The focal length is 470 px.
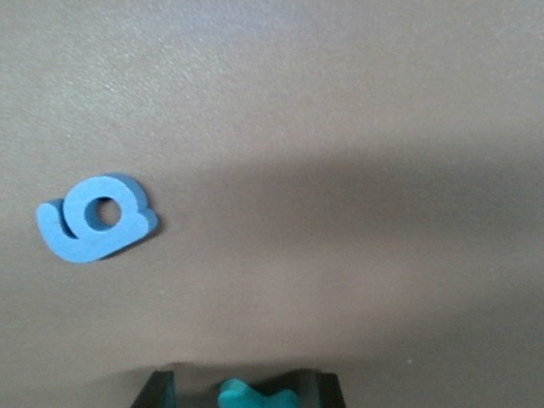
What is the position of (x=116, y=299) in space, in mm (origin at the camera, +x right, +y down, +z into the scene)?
(-52, 32, 156)

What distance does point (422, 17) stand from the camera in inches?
5.54

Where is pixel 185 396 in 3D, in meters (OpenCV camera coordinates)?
(-0.030, 0.068, 0.160)

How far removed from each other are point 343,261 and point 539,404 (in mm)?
87

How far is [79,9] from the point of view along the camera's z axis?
0.144 meters

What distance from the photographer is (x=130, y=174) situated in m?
0.150

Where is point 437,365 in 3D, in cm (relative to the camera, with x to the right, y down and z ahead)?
(5.6, 5.5, 15.5)

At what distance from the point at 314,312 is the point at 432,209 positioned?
5.1cm

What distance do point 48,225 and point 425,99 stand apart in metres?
0.122

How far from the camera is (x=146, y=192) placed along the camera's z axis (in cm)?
15.1

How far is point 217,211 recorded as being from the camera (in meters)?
0.151

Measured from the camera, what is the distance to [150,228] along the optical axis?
5.70 inches

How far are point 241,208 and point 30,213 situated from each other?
0.227 ft

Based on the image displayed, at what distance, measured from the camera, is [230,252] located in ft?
0.501

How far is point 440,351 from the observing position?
155 mm

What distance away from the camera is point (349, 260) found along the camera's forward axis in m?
0.151

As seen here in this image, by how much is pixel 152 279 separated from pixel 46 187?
45 millimetres

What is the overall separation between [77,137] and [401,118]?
10.1 cm
